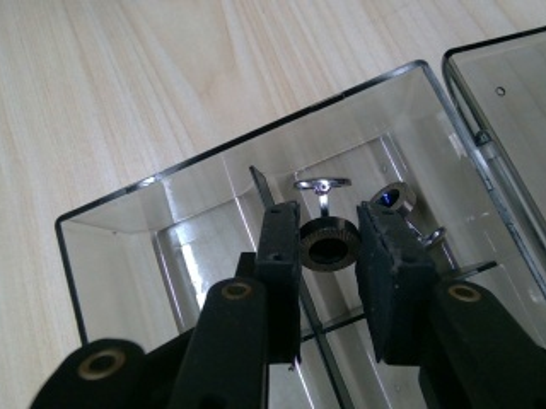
Compute the depth of point (45,128) in camera coordinates.
about 0.182 metres
Distance from camera: which is greater, the blue stone at (394,198) or point (384,244)?
the blue stone at (394,198)
Say the depth of point (388,333).
about 0.073 metres
